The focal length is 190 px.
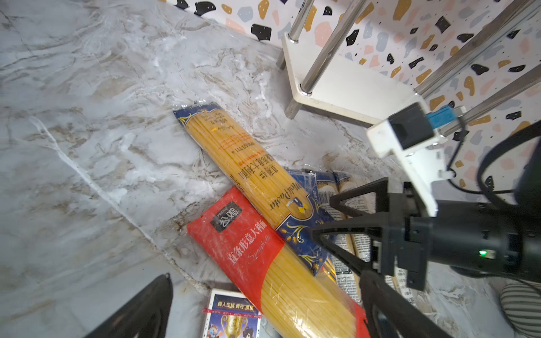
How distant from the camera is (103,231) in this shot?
8.20 inches

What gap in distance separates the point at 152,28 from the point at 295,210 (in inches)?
16.66

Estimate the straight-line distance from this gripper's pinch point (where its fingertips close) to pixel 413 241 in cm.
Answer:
13.6

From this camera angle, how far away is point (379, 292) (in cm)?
7.9

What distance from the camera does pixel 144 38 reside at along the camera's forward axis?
1.151 feet

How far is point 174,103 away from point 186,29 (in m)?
0.20

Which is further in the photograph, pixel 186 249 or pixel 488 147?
pixel 488 147

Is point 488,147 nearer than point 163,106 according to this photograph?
No

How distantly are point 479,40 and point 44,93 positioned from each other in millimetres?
888

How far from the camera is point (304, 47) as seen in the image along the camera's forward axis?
17.28 inches

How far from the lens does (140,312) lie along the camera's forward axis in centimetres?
7.0

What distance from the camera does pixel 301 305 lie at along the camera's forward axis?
0.662 feet

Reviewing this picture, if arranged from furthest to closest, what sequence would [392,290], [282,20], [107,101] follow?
[282,20], [107,101], [392,290]

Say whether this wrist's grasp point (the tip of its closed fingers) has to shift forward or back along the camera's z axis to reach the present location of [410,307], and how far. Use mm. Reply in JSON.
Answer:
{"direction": "back", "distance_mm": 25}

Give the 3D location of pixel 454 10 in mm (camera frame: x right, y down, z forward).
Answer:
(515, -434, 525)

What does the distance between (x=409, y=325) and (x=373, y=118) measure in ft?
1.45

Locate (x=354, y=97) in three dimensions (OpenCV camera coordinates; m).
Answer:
(0.197, -0.171, 0.427)

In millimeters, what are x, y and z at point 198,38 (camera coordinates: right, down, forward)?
(-148, -283, 410)

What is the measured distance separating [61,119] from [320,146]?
0.41 meters

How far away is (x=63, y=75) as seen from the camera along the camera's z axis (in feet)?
0.87

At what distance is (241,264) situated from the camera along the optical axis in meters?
0.21

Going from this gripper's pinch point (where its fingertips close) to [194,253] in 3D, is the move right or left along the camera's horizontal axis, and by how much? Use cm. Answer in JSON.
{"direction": "left", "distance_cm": 8.9}

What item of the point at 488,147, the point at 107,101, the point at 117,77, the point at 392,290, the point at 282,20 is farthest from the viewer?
the point at 488,147

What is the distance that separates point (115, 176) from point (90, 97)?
123mm

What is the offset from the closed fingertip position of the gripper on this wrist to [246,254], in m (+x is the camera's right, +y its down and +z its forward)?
(-0.023, 0.030, 0.122)

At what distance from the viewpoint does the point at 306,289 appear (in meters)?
0.21
